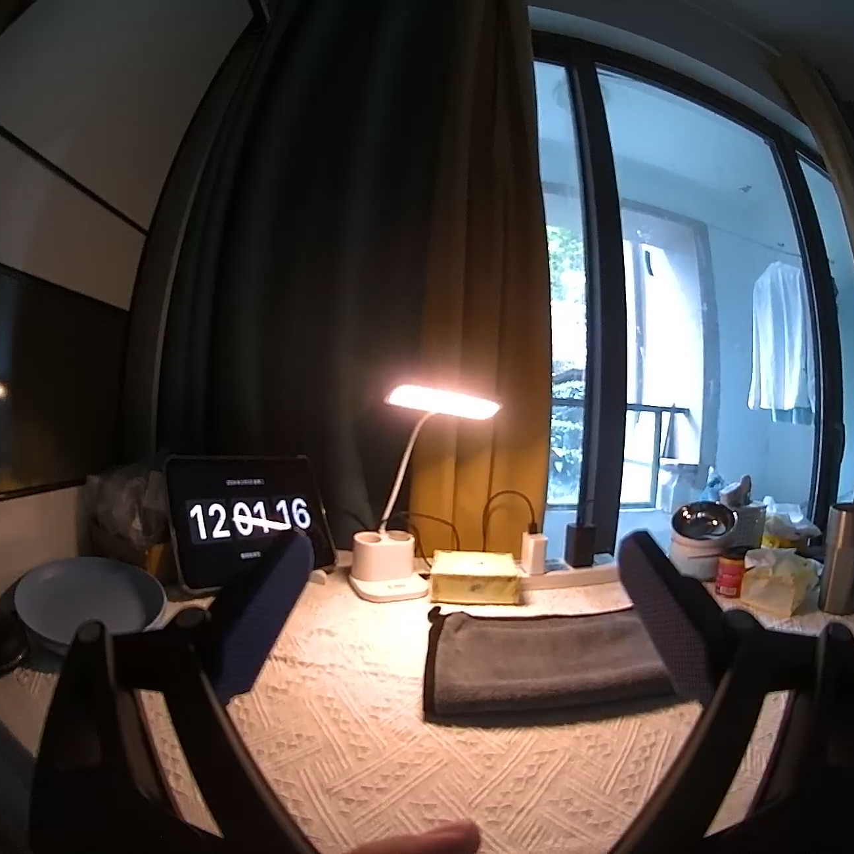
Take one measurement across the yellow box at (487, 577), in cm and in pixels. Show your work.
Actual span ≈ 12.1 cm
Opposite edges: (430, 576), (521, 579)
Apparent span = √((521 - 430)² + (579 - 576)²) = 91 px
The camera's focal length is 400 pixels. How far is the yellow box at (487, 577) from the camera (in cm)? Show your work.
Depth = focal length · actual span / apparent span = 400 · 12.1 / 91 = 53.2 cm
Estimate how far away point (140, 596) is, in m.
0.330
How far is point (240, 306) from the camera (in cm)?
58.1
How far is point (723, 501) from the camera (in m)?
0.595
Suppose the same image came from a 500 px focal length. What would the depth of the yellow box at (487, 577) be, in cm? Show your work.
Depth = focal length · actual span / apparent span = 500 · 12.1 / 91 = 66.5 cm
